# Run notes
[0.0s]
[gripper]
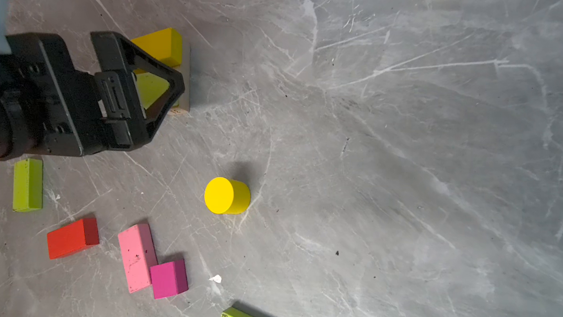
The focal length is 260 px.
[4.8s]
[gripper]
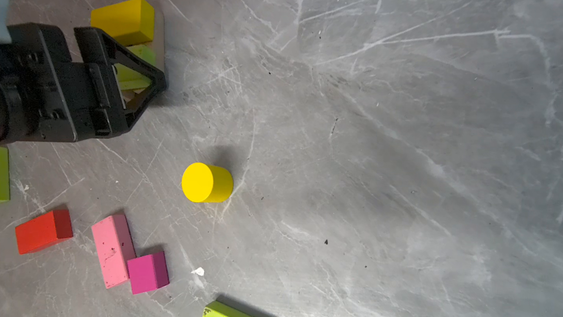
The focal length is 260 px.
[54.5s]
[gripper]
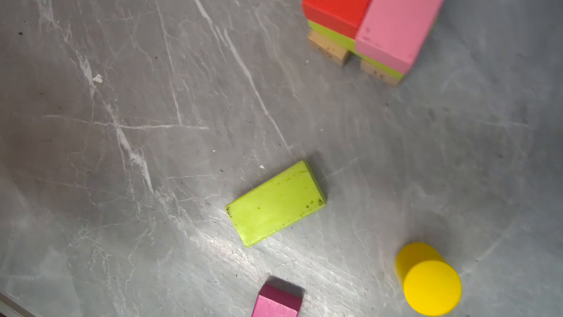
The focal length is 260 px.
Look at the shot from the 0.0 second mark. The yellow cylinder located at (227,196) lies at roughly 22.7 centimetres from the camera.
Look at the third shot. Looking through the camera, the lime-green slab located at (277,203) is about 16.8 centimetres away.
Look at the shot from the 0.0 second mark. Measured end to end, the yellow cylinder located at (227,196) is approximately 4.0 centimetres.
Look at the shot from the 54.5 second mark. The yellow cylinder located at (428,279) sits 14.3 centimetres from the camera.
